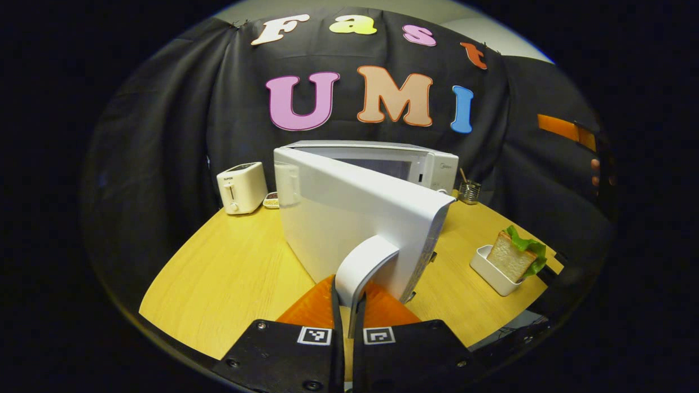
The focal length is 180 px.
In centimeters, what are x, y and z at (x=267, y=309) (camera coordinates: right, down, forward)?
(-13.1, 20.6, 21.4)

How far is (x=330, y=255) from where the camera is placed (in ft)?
0.618

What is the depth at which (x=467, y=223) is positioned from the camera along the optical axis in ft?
1.693

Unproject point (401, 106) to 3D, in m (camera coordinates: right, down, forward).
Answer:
(0.217, -0.421, 0.638)

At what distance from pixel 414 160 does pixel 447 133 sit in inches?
19.94

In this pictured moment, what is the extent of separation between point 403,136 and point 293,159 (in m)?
0.601

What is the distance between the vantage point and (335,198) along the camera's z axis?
156mm

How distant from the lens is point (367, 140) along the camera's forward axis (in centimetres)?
69.4

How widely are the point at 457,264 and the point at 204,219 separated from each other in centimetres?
91.6

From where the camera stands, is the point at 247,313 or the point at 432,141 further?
the point at 432,141

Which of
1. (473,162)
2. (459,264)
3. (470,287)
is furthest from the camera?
(473,162)

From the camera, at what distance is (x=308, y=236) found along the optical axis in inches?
9.24

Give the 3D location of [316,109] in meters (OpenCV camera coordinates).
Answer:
(-0.127, -0.391, 0.630)

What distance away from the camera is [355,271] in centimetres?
10.7

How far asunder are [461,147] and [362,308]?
36.26 inches

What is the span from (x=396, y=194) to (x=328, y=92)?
2.259 ft

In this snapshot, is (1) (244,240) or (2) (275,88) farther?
(2) (275,88)

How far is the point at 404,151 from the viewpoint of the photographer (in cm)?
37.0

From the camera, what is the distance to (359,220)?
0.135m

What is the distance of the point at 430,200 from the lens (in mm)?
95

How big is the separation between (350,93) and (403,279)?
0.727m

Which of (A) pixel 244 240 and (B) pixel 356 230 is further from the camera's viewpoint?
(A) pixel 244 240

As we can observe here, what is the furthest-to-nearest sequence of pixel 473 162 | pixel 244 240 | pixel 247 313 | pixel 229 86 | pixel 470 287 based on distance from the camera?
pixel 473 162
pixel 229 86
pixel 244 240
pixel 470 287
pixel 247 313
